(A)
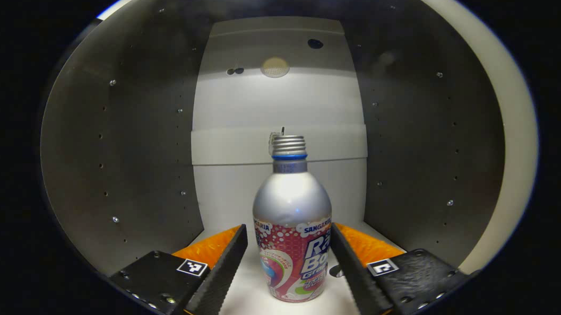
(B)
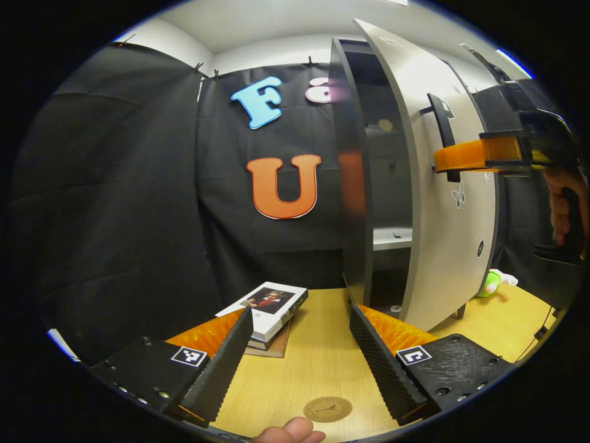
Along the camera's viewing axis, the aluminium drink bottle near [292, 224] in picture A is 10.2 centimeters out.
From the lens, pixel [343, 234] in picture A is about 11.6 centimeters away.
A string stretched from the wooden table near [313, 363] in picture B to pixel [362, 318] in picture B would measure 40.7 centimeters.
